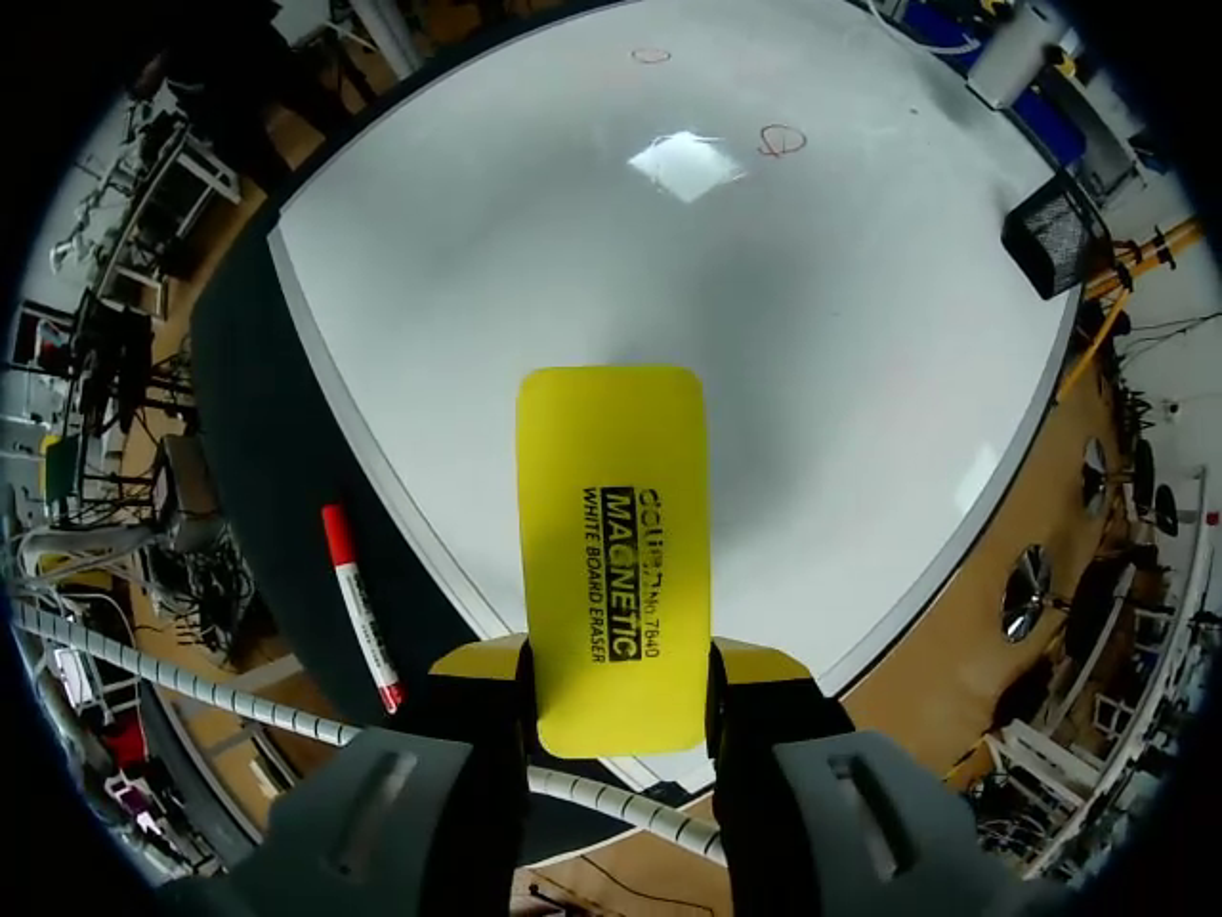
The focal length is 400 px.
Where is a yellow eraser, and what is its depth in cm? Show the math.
Location: (613, 444)
Endpoints: (524, 564), (709, 559)
Size in the image = sqrt((709 - 524)**2 + (564 - 559)**2) = 185 px
Real size ~ 4.3 cm
Distance = focal length * real size / size in the image = 400 * 4.3 / 185 = 9.3 cm
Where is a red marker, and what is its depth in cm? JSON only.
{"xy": [337, 530], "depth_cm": 19.9}
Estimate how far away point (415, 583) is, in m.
0.202
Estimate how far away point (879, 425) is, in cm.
18.6
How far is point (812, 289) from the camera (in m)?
0.192
